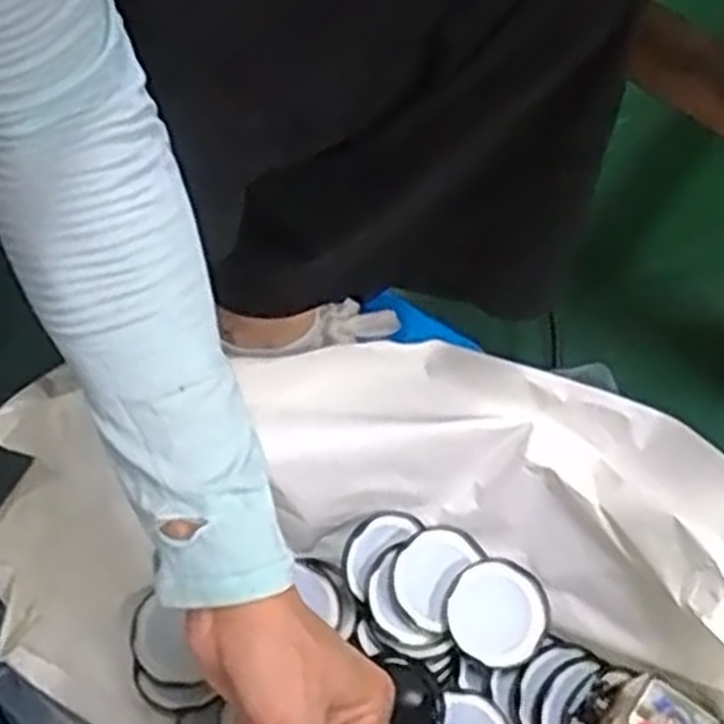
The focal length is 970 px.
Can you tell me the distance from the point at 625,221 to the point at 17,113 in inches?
19.35

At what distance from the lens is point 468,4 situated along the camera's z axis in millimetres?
307

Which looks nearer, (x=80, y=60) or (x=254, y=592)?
(x=80, y=60)

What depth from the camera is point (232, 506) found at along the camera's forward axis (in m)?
0.378

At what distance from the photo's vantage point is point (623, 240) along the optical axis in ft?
2.351

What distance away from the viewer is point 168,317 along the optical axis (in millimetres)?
370

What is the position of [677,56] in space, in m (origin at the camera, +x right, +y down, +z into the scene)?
(0.149, -0.143, 0.463)

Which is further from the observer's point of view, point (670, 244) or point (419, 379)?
point (670, 244)

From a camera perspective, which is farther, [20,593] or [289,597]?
[20,593]

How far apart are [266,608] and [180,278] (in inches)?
5.19

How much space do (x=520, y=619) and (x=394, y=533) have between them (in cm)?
9.4

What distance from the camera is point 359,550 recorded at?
59.5cm

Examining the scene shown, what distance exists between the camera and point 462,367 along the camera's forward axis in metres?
0.582

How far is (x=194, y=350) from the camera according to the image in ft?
1.233

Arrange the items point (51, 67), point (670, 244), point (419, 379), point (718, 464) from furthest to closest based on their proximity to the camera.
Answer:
point (670, 244)
point (419, 379)
point (718, 464)
point (51, 67)

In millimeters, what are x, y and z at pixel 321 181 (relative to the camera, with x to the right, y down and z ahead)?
(-15, -67, 366)

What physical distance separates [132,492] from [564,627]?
318 millimetres

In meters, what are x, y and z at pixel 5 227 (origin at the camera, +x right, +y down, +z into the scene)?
(-0.131, -0.049, 0.366)

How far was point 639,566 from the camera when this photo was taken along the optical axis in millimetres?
532

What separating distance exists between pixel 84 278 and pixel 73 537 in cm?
30.9

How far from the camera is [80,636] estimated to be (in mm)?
606

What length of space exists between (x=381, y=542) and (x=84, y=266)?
1.001ft

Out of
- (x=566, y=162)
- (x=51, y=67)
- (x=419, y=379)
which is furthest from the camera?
(x=419, y=379)
